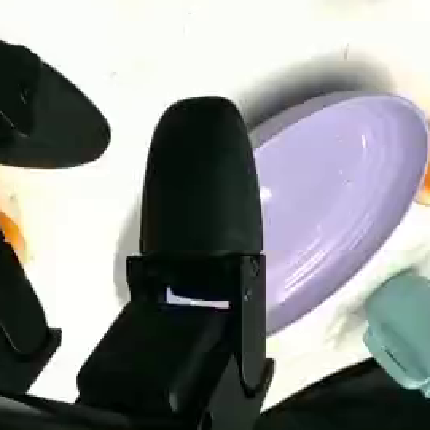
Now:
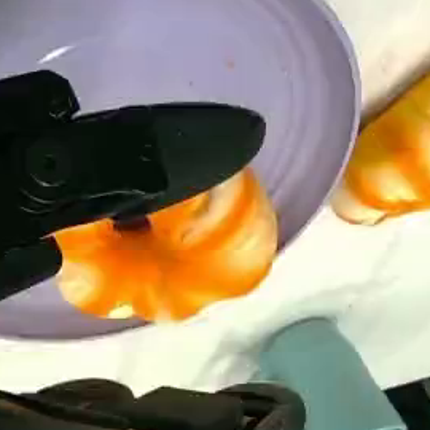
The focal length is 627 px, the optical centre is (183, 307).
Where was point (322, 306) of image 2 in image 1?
[407, 262]
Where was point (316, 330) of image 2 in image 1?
[405, 280]
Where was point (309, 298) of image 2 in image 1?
[397, 260]
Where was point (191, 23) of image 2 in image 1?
[318, 131]
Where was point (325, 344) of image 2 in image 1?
[415, 289]
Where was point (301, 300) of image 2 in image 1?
[392, 262]
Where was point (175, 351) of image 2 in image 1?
[306, 326]
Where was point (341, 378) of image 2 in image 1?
out of view
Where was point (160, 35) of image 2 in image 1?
[299, 145]
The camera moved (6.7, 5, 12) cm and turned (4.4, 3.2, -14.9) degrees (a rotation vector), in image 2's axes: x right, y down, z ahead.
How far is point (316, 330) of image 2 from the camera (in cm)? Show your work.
Match in image 1: (405, 280)
Lens distortion: small
With the camera's turn undone = (405, 280) rotated by (-4.4, -3.2, 14.9) degrees = (361, 380)
Shift in y = 380 - 330 = 50 px
Pixels from centre = 380 - 307 = 73 px
Depth = (focal length * move down - pixels from centre * move ahead) / shift = (627 * 5 - 73 * 12) / 50 = (3135 - 876) / 50 = 2259 / 50 = 45.2 cm
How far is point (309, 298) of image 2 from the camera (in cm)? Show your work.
Match in image 1: (397, 260)
Lens distortion: small
With the camera's turn undone = (397, 260) rotated by (-4.4, -3.2, 14.9) degrees = (358, 359)
Shift in y = 359 - 298 = 61 px
Pixels from centre = 359 - 307 = 52 px
Depth = (focal length * move down - pixels from centre * move ahead) / shift = (627 * 5 - 52 * 12) / 61 = (3135 - 624) / 61 = 2511 / 61 = 41.2 cm
